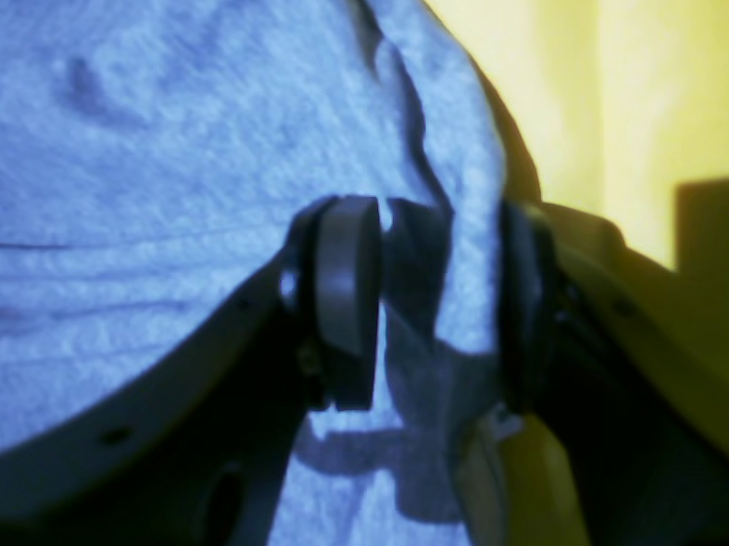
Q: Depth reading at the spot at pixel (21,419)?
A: 17 centimeters.
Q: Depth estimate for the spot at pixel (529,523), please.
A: 13 centimeters.
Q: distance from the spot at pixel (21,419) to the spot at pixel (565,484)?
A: 16 centimeters.
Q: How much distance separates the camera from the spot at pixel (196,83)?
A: 14 centimeters.
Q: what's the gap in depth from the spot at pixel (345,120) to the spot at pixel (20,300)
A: 5 centimeters.
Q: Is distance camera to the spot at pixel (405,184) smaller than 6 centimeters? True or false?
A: False.
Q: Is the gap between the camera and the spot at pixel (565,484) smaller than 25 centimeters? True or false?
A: True.
